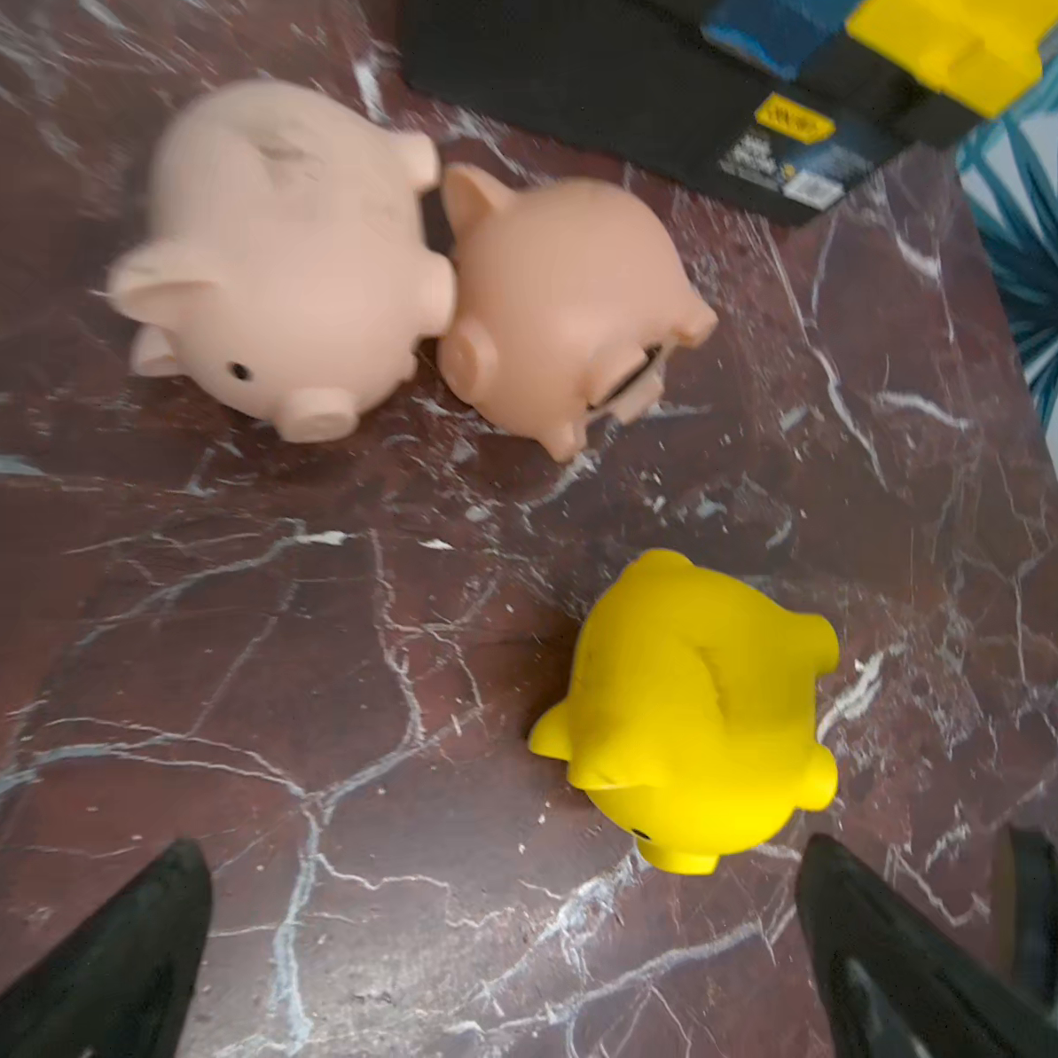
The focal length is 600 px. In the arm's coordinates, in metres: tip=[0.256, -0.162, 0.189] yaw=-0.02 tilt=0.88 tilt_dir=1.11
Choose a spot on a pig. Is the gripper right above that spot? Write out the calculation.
Pig: at (286, 287)
Where the gripper would land: (306, 776)
Gap right in the picture: about -0.036 m
Gap up in the picture: about 0.144 m
Picture right, in the arm's axes = (cos(yaw), sin(yaw)) = (cos(-0.02), sin(-0.02)) = (1.000, -0.020)
Picture up, in the arm's axes = (-sin(yaw), cos(yaw)) = (0.020, 1.000)
Move = gap right * picture right + gap up * picture up = -0.036 * (1.000, -0.020) + 0.144 * (0.020, 1.000) = (-0.033, 0.145) m
Target = tip + move = (0.256, -0.162) + (-0.033, 0.145) = (0.223, -0.017) m
Distance to move = sqrt((-0.033)^2 + 0.145^2) = 0.149 m
Lined up (within 0.02 m)? 0.149 >= 0.02, so no
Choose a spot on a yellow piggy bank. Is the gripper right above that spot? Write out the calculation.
Yellow piggy bank: at (683, 723)
Where the gripper would land: (306, 776)
Gap right in the picture: about 0.118 m
Gap up in the picture: about 0.018 m
Picture right, in the arm's axes = (cos(yaw), sin(yaw)) = (cos(-0.02), sin(-0.02)) = (1.000, -0.020)
Picture up, in the arm's axes = (-sin(yaw), cos(yaw)) = (0.020, 1.000)
Move = gap right * picture right + gap up * picture up = 0.118 * (1.000, -0.020) + 0.018 * (0.020, 1.000) = (0.118, 0.016) m
Target = tip + move = (0.256, -0.162) + (0.118, 0.016) = (0.374, -0.146) m
Distance to move = sqrt(0.118^2 + 0.016^2) = 0.119 m
Lined up (within 0.02 m)? 0.119 >= 0.02, so no
